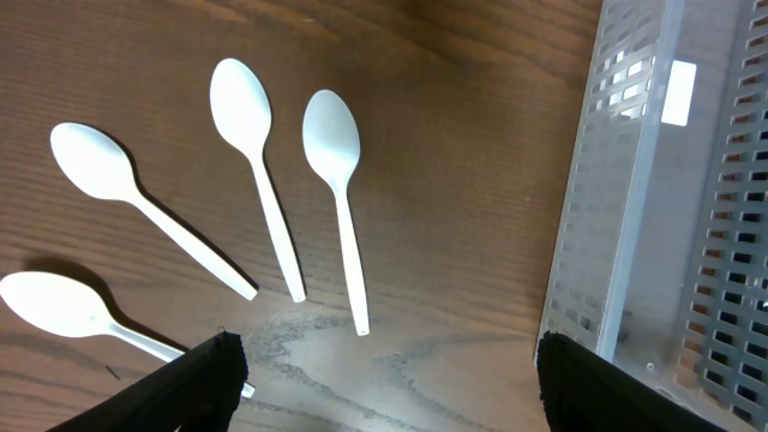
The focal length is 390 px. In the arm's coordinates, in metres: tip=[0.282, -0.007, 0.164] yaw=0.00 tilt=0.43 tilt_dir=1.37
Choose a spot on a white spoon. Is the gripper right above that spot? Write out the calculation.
White spoon: at (331, 138)
Going straight down, the gripper lands at: (362, 257)
Offset right in the image: about -0.021 m
Offset up in the image: about 0.081 m
Image right, in the arm's axes = (cos(yaw), sin(yaw)) = (cos(0.00), sin(0.00)) = (1.000, 0.000)
Image up, in the arm's axes = (-sin(yaw), cos(yaw)) = (0.000, 1.000)
Move = offset right * image right + offset up * image up = -0.021 * (1.000, 0.000) + 0.081 * (0.000, 1.000) = (-0.021, 0.081) m
Target = tip + move = (0.282, -0.007) + (-0.021, 0.081) = (0.261, 0.074) m
Distance to move = sqrt((-0.021)^2 + 0.081^2) = 0.084 m
Lined up (within 0.02 m)? 0.084 >= 0.02, so no
